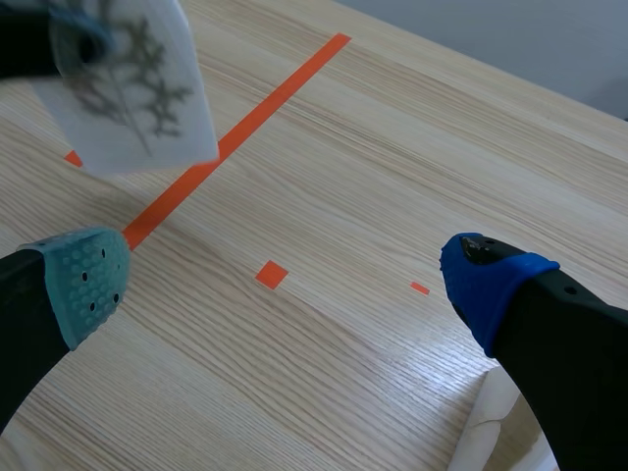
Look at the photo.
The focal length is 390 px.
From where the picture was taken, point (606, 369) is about 64 millimeters away.
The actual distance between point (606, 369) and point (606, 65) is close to 1474 millimeters.
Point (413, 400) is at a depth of 264 millimeters.
